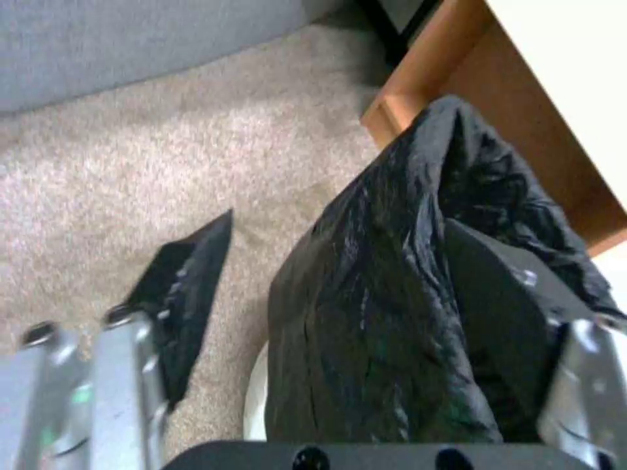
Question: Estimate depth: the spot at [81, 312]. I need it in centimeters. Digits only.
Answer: 30.4

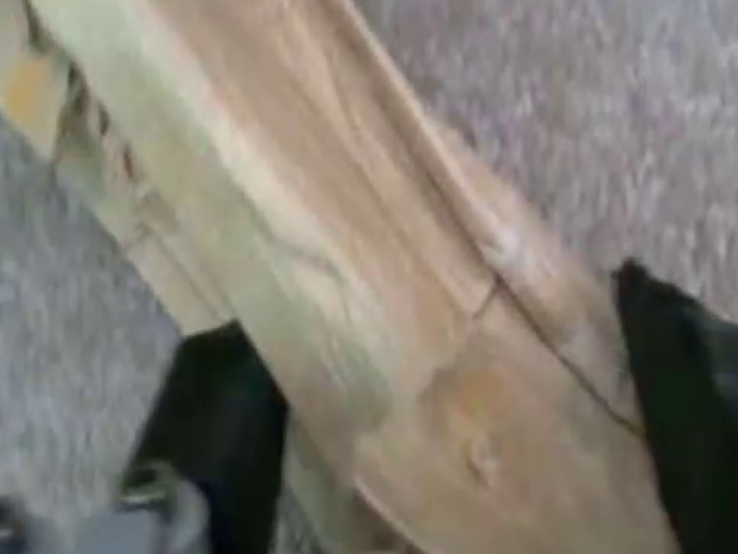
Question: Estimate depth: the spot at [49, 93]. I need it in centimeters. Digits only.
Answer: 12.6

